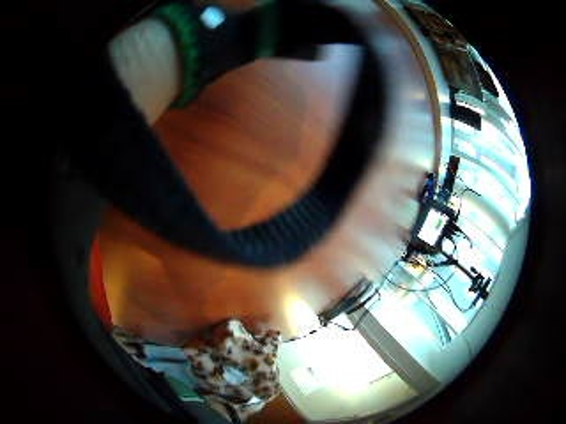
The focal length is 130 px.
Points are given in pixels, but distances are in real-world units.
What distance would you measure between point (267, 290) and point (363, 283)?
0.251 m

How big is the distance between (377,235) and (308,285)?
10.7 cm

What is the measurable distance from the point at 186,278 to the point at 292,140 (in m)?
0.096

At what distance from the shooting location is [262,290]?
0.092 meters

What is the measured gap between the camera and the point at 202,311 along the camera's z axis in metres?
0.077

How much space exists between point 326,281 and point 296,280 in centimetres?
5.3

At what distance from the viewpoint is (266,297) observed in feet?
0.324

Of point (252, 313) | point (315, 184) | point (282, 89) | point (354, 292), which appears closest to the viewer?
point (282, 89)

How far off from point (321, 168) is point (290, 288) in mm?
105

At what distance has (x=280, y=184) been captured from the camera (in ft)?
0.208

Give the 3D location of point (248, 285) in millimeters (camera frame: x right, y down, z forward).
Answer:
(-27, 57, 83)

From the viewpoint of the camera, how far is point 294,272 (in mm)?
99

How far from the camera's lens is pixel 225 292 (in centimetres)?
7.7

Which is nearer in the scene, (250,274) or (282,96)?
(282,96)

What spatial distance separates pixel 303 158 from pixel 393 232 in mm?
217

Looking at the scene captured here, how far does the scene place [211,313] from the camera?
0.267ft

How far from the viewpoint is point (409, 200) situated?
0.558 ft

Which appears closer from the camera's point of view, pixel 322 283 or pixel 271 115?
pixel 271 115

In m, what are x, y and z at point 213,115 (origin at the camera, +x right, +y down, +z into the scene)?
(-0.027, -0.033, 0.039)

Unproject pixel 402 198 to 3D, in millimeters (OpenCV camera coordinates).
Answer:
(159, -8, 148)

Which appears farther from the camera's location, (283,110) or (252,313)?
(252,313)

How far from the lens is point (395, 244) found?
221 mm

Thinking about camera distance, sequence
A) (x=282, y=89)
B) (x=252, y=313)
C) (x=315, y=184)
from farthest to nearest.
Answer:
1. (x=252, y=313)
2. (x=315, y=184)
3. (x=282, y=89)
